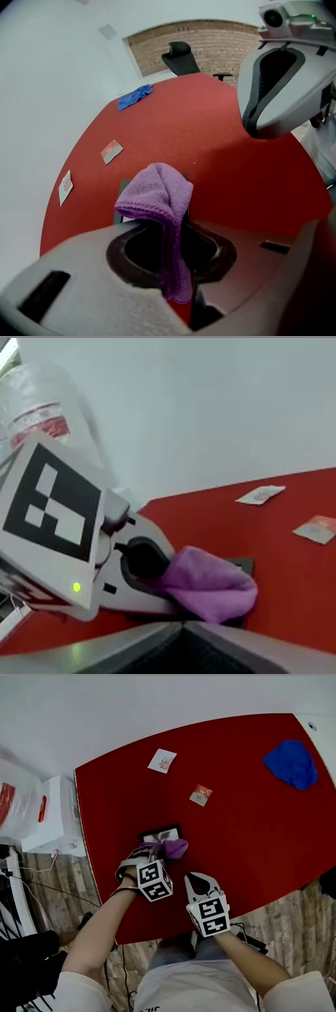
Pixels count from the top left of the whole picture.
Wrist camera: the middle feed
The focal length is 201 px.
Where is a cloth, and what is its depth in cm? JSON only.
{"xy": [207, 580], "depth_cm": 19.0}
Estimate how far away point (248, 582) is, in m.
0.192
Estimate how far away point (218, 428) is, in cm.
56.5
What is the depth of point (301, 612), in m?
0.180
